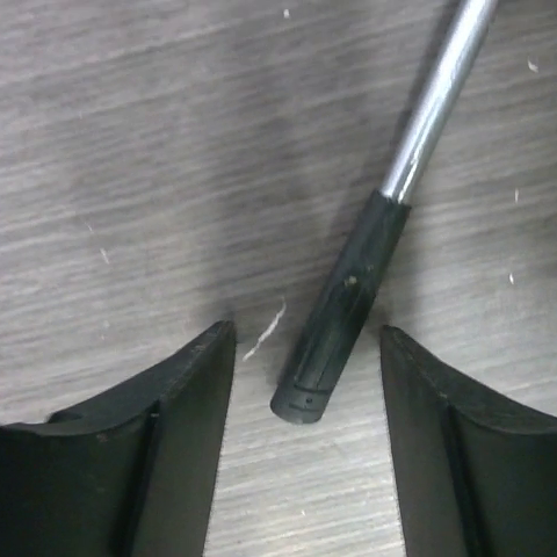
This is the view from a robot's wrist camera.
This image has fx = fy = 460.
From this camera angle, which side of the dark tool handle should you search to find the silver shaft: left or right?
Right.
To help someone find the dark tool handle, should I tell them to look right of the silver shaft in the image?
No.
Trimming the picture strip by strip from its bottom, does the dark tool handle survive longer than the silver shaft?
No.
